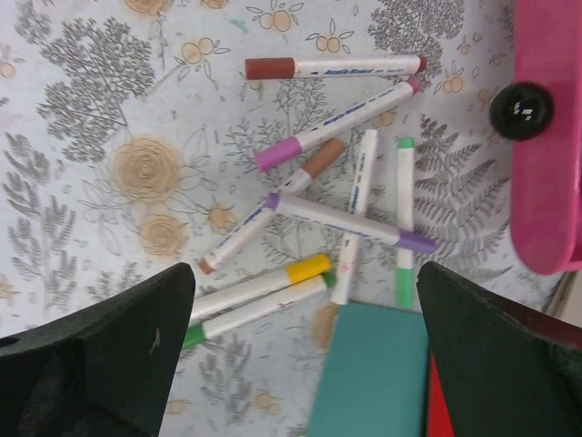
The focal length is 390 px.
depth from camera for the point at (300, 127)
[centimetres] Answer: 26.3 cm.
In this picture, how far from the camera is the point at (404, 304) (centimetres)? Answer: 28.8 cm.
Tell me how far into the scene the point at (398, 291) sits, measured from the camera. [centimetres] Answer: 28.7 cm.
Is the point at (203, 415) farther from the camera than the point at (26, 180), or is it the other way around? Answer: The point at (203, 415).
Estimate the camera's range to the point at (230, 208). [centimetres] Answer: 26.1 cm.
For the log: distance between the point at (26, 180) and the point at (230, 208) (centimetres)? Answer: 11.9 cm.
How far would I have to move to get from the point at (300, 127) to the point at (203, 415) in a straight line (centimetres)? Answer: 21.1 cm.
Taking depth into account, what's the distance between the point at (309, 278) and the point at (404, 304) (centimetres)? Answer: 7.6 cm.
